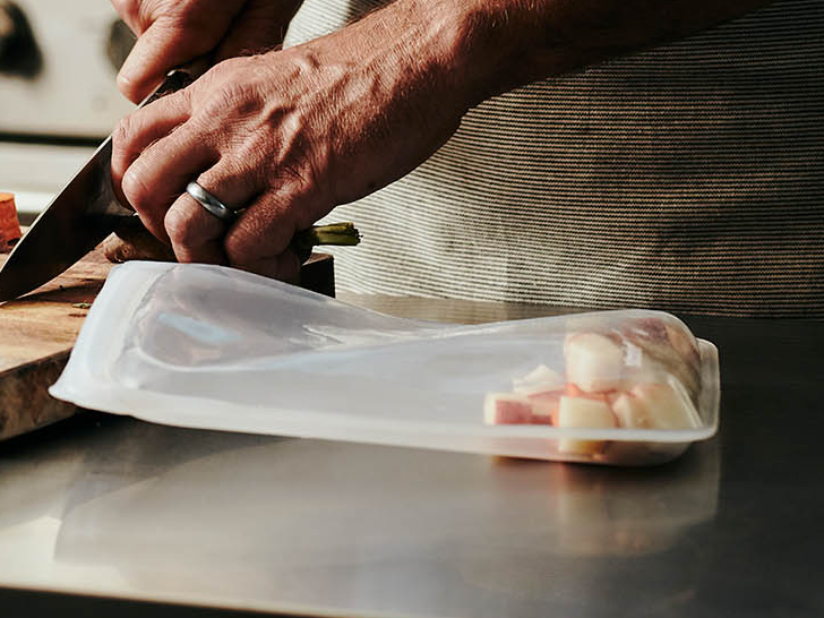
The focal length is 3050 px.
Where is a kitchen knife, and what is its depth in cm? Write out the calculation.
Location: (71, 219)
Opposite edges: (5, 302), (188, 74)
Size in the image = sqrt((188 - 5)**2 + (302 - 74)**2) = 292 px
Actual size ~ 12.8 cm
Depth = focal length * actual size / size in the image = 3050 * 12.8 / 292 = 133.7 cm
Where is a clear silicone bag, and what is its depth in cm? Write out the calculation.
Location: (388, 371)
Opposite edges: (79, 344), (714, 403)
Size in the image = sqrt((714 - 79)**2 + (403 - 344)**2) = 638 px
Actual size ~ 24.7 cm
Depth = focal length * actual size / size in the image = 3050 * 24.7 / 638 = 118.1 cm
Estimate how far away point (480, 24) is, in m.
1.326
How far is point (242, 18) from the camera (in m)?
1.497
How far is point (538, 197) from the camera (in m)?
1.493
